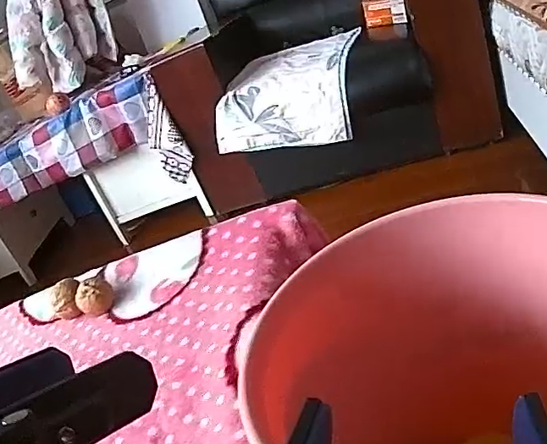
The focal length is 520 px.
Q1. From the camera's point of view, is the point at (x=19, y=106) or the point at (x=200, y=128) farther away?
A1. point at (x=19, y=106)

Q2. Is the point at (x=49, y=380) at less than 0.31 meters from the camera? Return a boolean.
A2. true

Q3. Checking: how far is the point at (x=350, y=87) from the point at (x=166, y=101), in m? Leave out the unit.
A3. 0.53

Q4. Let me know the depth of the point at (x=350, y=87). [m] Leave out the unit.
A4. 1.35

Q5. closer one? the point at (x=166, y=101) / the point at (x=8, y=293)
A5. point at (x=166, y=101)

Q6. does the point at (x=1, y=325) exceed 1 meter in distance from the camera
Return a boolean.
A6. false

